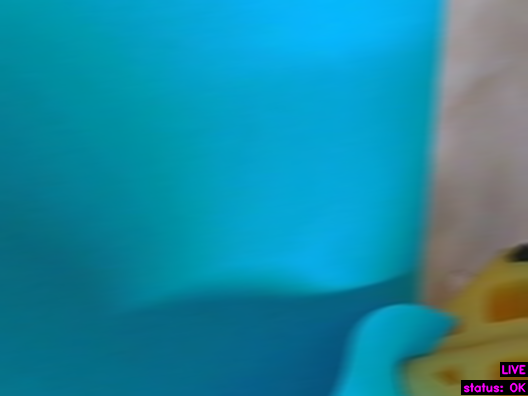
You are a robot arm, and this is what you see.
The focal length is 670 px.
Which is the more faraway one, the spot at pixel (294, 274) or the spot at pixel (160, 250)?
The spot at pixel (294, 274)
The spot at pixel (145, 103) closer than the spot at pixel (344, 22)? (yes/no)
Yes
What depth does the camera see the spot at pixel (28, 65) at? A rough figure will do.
Approximately 9 cm
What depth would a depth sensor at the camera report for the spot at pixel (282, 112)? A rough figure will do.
Approximately 12 cm
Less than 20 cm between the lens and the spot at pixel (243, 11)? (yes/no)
Yes
